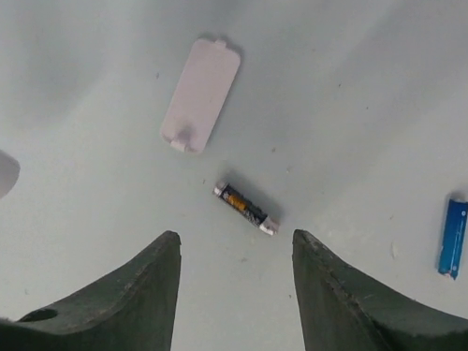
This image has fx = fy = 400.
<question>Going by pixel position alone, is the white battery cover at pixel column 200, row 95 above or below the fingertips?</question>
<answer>Above.</answer>
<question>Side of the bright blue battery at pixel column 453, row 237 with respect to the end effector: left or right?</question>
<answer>Right.</answer>
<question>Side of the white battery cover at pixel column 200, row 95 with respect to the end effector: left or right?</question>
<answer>Left.</answer>
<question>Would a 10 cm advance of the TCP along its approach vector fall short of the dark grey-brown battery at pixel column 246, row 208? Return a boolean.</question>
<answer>False</answer>
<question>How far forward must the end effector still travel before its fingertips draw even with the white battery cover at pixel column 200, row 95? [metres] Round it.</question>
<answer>0.10 m.</answer>
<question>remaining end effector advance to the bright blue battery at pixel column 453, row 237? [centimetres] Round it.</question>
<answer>4 cm.</answer>
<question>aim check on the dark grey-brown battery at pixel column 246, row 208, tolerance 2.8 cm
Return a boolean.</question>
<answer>False</answer>
